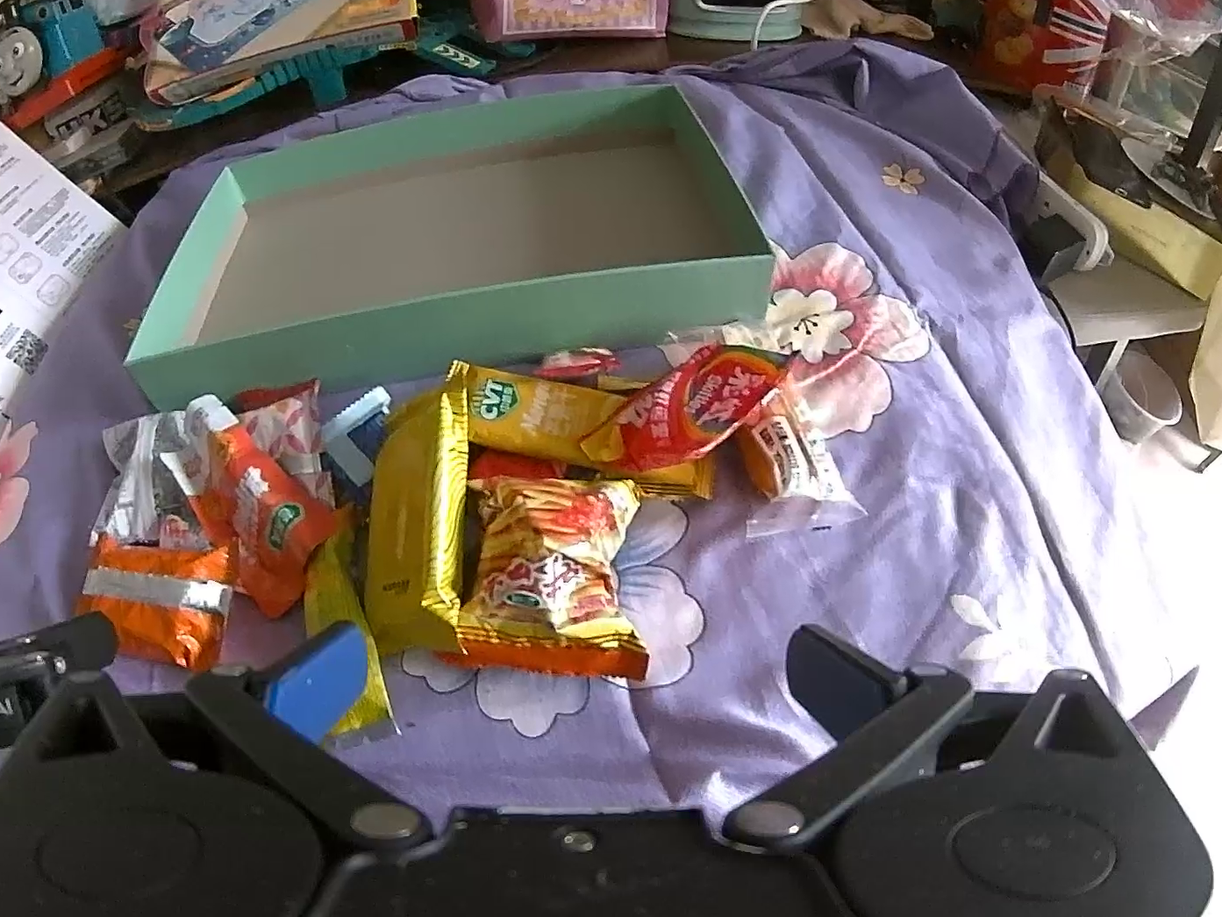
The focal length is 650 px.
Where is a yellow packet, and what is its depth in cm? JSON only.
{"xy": [420, 468], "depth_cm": 26.0}
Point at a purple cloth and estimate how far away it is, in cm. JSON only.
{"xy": [996, 555], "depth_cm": 27.0}
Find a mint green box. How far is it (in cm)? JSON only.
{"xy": [508, 230], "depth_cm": 43.1}
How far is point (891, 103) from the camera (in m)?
0.52
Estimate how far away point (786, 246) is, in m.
0.41
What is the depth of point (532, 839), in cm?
5.4
